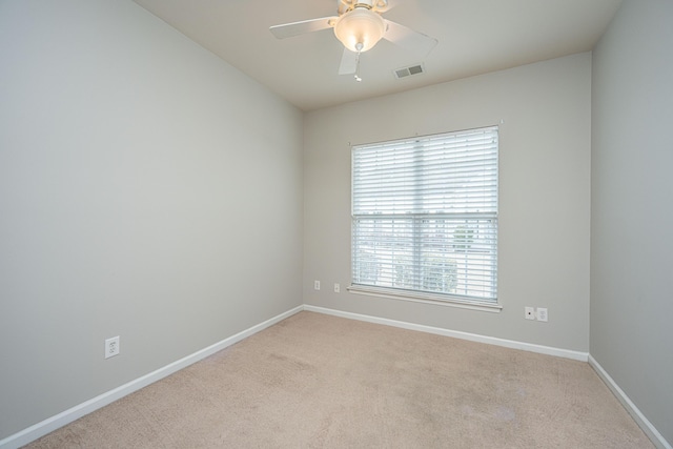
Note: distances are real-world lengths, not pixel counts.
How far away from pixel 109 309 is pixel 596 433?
2.87m

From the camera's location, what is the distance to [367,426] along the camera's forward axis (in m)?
1.57

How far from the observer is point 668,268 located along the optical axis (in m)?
1.38

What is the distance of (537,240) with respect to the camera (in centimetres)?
248

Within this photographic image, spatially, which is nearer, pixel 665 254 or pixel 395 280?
pixel 665 254

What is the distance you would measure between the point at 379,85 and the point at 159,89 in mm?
1973

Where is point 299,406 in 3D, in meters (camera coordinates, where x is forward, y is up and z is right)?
(1.74, -1.12, -0.23)

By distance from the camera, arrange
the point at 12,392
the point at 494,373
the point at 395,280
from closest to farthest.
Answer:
the point at 12,392 < the point at 494,373 < the point at 395,280

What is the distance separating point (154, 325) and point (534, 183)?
3252 mm

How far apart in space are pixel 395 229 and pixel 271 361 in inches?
70.6

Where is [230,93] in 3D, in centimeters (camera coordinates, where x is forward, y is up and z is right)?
(260, 121, -97)

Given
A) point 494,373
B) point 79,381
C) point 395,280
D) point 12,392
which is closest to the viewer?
point 12,392

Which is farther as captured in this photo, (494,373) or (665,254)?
(494,373)

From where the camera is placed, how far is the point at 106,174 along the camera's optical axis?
5.71 feet

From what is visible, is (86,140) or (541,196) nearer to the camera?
(86,140)

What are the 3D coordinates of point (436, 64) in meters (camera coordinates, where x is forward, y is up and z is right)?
(2.51, 1.41, 0.89)

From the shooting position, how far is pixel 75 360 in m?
1.61

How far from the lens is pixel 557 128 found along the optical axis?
240 cm

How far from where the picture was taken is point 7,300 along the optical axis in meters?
1.37

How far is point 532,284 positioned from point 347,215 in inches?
76.1

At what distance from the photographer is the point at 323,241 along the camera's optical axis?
139 inches

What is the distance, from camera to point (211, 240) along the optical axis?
8.00ft

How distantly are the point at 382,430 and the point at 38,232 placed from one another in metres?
2.09
